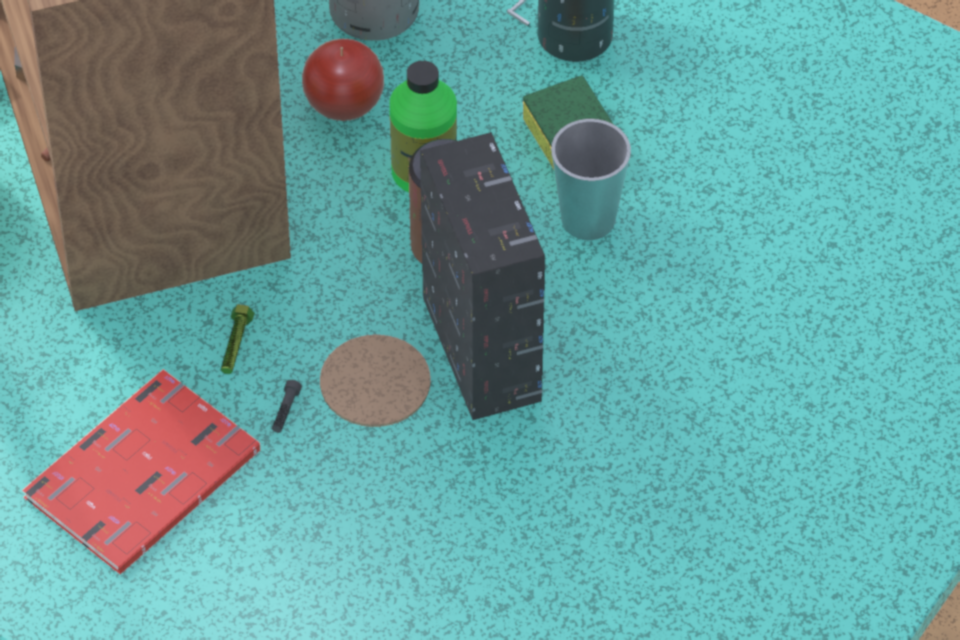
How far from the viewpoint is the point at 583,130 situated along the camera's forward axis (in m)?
3.512

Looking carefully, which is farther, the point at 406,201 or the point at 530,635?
the point at 406,201

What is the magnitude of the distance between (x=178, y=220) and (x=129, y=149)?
0.121m

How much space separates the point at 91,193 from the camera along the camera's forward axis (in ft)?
11.077

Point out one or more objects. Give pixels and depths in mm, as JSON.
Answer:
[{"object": "bottle", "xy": [419, 116], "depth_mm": 3501}, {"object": "coaster", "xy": [375, 380], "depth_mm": 3452}]

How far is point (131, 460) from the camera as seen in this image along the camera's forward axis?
133.45 inches

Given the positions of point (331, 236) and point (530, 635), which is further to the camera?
point (331, 236)

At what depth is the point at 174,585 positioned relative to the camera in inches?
130.92

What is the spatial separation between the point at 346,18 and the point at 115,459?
54.3 cm

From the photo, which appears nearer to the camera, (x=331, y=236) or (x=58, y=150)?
(x=58, y=150)

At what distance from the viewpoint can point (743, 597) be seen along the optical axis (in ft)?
10.886

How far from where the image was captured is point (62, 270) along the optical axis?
11.584 feet

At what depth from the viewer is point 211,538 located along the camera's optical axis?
335.5cm

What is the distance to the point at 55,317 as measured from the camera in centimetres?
349.9

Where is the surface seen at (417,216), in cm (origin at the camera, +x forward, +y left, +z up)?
(347.8, 5.7, 9.5)

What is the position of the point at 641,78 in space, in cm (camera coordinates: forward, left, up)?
(367.1, -15.6, 23.4)

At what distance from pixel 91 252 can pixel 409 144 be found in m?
0.316

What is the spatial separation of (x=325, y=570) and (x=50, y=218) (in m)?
0.467
